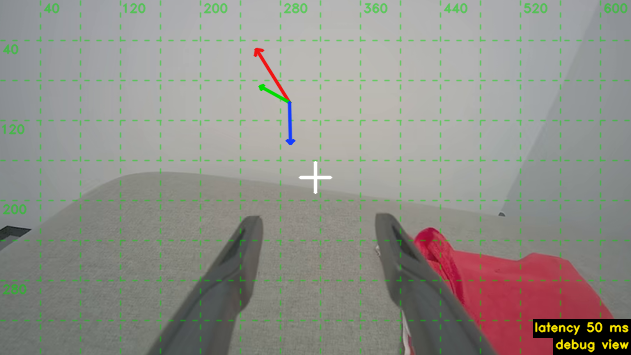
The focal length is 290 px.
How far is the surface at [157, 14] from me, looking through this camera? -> Roughly 52.4 centimetres from the viewpoint.
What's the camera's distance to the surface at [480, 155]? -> About 65.7 centimetres.
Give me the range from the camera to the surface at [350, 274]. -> The camera is 29.3 centimetres from the surface at [350, 274].
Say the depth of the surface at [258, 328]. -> About 23.4 centimetres.
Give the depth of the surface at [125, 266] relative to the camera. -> It's 28.1 centimetres away.
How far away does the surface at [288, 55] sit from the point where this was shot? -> Close to 55.9 centimetres.
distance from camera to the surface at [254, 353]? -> 21.6 centimetres.
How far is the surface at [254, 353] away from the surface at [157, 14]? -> I'd say 59.0 centimetres.
